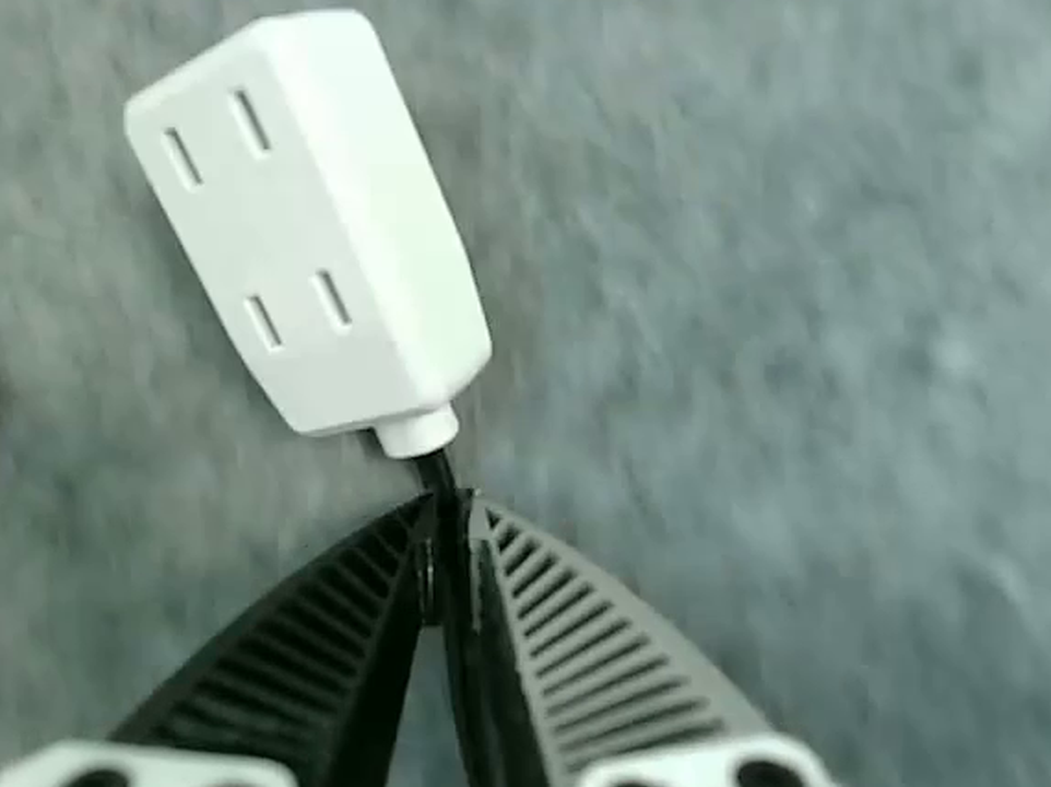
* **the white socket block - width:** 3.8 cm.
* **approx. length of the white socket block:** 6.3 cm.
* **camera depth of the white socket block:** 11.4 cm.
